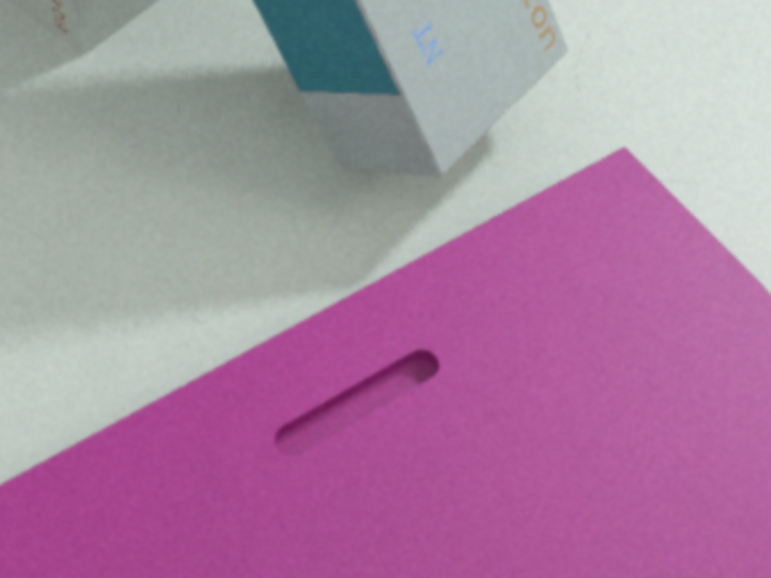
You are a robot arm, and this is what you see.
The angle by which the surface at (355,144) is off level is 90 deg.
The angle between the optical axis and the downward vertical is 32 deg.
